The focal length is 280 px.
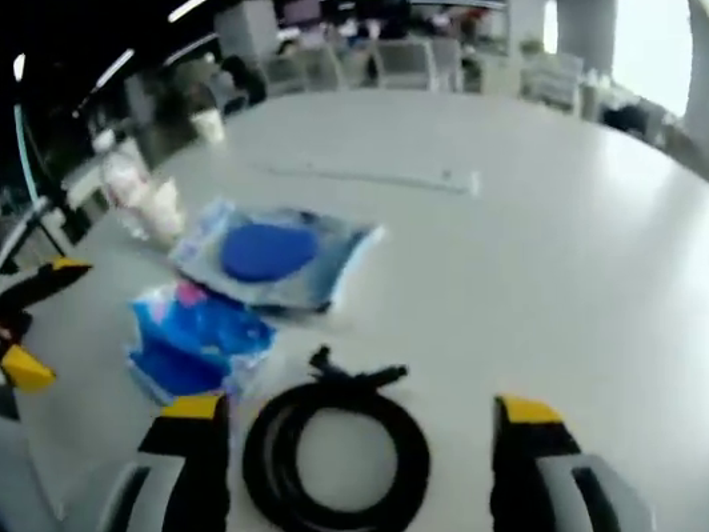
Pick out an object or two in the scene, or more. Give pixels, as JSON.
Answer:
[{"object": "coiled black cable", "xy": [336, 448]}]

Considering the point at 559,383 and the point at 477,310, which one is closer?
the point at 559,383

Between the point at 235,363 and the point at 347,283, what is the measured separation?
0.112 metres

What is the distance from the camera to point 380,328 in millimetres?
203

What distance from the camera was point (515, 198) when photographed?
29.4cm

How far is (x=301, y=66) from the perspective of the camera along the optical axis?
2016 millimetres

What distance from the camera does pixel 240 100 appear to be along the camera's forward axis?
2452 mm

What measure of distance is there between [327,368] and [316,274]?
0.088 m

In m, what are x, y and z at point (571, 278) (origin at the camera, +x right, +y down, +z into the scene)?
(0.200, 0.009, 0.206)

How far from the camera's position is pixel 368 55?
1.872 metres

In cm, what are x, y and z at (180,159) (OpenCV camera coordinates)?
(-44.3, -27.6, 58.9)

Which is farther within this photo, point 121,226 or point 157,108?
point 157,108

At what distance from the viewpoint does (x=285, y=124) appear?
59.0cm

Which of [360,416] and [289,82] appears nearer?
[360,416]

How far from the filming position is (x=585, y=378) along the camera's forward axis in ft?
0.473

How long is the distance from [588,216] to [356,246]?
29.4 cm

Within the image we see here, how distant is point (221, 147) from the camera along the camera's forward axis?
56.5 centimetres

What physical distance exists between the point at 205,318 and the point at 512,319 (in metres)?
0.248
